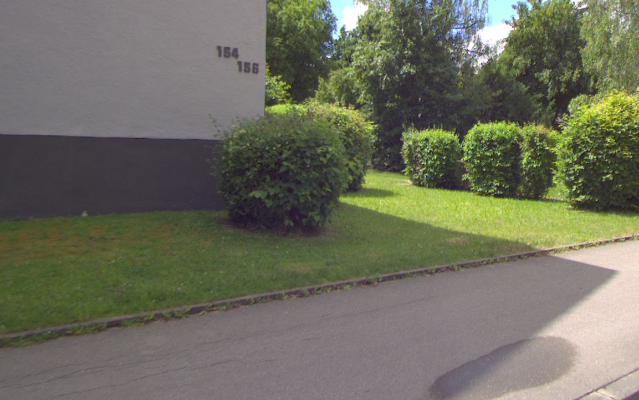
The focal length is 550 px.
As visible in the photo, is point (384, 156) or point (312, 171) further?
point (384, 156)

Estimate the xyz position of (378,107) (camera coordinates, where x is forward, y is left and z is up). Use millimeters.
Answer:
(27514, -3017, 4479)

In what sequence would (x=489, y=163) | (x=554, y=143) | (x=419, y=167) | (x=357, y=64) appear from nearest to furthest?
(x=554, y=143) → (x=489, y=163) → (x=419, y=167) → (x=357, y=64)

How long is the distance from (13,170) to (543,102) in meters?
30.0

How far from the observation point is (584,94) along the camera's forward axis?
92.5 feet

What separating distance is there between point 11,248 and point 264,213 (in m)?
2.84

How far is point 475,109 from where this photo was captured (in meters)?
25.4

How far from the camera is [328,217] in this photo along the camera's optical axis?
9.06 m

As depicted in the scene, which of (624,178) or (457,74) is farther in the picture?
(457,74)

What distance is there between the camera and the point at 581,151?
11689 mm

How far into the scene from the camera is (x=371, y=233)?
799 cm

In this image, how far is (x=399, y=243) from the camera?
7384 millimetres

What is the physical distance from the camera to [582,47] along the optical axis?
26.9 metres

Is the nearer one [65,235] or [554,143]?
[65,235]

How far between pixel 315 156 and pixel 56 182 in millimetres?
3620

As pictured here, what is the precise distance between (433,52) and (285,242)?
20.5 meters

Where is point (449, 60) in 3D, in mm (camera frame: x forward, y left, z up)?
(25076, -6133, 6310)

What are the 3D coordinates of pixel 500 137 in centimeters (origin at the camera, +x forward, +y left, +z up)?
(1506, -513, 168)

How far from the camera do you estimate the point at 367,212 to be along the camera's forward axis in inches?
394

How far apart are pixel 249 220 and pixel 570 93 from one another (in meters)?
28.5

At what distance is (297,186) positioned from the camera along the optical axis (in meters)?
7.39

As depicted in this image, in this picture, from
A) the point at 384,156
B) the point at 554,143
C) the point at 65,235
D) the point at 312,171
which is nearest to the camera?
the point at 65,235

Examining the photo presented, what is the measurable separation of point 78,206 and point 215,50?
305 centimetres
